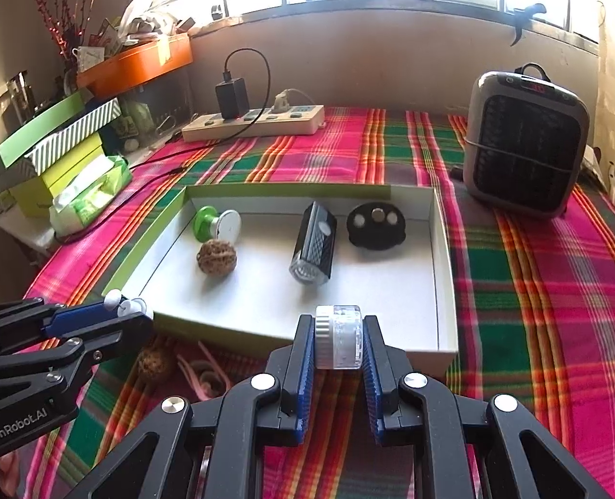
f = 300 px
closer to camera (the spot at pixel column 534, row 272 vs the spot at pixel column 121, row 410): The spot at pixel column 121, row 410
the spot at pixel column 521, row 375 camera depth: 0.135 meters
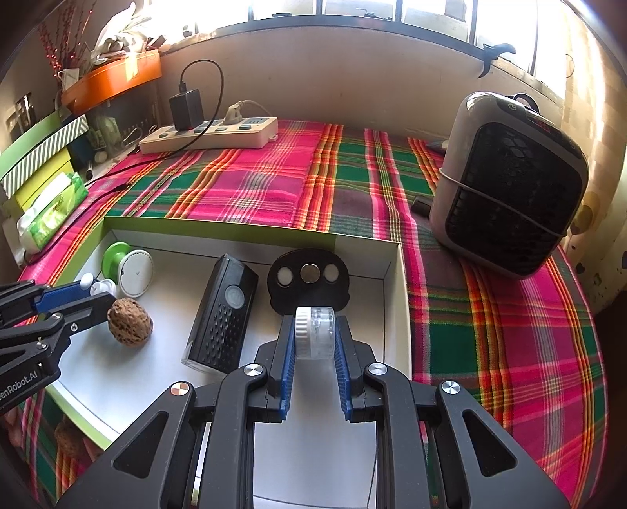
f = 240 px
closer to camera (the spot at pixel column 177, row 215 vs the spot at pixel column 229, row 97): The spot at pixel column 177, row 215
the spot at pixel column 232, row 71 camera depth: 0.353 meters
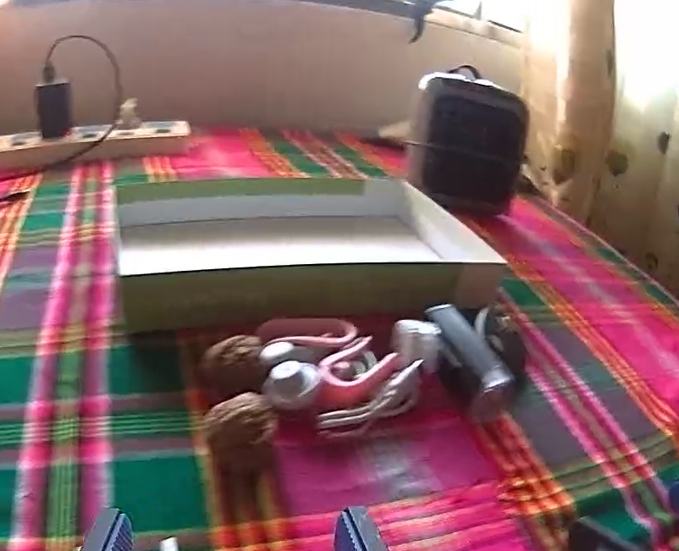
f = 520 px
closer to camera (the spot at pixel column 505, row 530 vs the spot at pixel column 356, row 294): The spot at pixel column 505, row 530
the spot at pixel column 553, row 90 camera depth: 0.663 meters
